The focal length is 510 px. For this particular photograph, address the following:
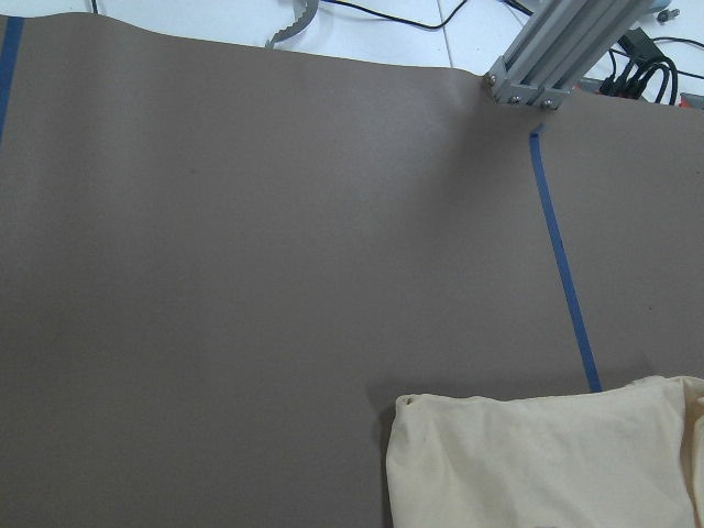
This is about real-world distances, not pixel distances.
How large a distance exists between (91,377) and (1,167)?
0.463 ft

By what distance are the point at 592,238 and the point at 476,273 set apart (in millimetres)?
117

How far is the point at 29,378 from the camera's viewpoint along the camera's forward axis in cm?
26.8

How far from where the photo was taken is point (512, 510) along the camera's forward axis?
290mm

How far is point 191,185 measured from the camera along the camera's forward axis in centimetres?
33.5

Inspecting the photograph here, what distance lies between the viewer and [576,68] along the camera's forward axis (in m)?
0.41

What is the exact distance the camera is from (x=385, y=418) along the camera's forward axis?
314mm

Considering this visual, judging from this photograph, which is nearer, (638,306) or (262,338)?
(262,338)

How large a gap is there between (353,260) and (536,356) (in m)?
0.15

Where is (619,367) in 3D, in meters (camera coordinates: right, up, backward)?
(0.197, -0.074, -0.376)

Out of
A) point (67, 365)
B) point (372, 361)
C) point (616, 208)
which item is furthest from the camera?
point (616, 208)

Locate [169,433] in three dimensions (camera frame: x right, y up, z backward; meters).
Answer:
(-0.099, -0.090, -0.277)

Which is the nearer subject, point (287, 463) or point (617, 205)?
point (287, 463)

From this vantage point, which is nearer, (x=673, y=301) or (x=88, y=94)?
(x=88, y=94)

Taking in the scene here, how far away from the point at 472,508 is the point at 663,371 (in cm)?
20.0

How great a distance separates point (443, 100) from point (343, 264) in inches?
7.08

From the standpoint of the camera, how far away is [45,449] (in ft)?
0.85

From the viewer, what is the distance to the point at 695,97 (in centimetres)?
67.2

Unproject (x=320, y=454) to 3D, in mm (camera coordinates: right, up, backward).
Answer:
(-18, -108, -295)

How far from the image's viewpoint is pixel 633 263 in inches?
16.47

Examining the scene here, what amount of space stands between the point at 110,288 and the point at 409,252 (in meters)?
0.19

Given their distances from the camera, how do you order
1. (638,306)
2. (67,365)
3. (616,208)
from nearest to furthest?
(67,365) → (638,306) → (616,208)

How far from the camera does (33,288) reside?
0.28 meters
